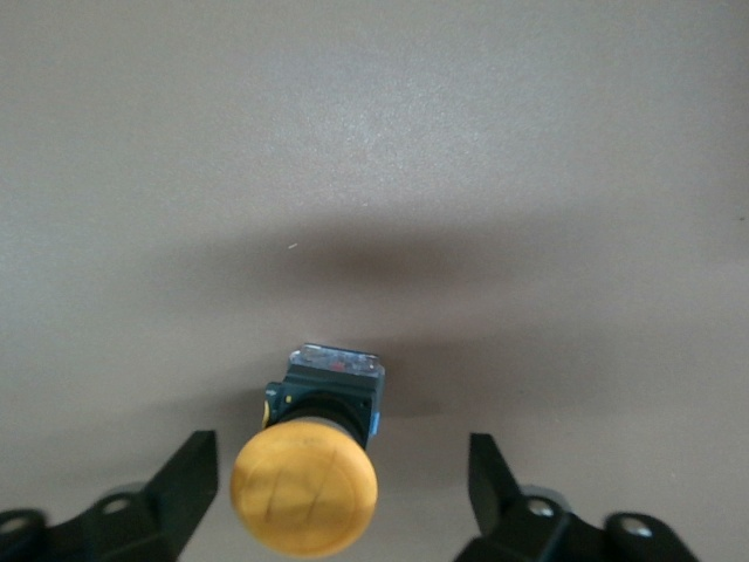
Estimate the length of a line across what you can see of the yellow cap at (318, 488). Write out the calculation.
Real size ≈ 3.7 cm
Endpoints: (231, 488), (376, 488)
Apparent size = 376 - 231 = 145 px
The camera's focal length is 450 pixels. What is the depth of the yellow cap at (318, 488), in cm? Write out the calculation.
Depth = focal length · real size / apparent size = 450 · 3.7 / 145 = 11.5 cm
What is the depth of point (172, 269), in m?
0.19
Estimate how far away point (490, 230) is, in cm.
18.1
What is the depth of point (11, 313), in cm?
19.2
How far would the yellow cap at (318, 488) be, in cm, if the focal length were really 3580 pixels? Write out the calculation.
Depth = focal length · real size / apparent size = 3580 · 3.7 / 145 = 91.4 cm
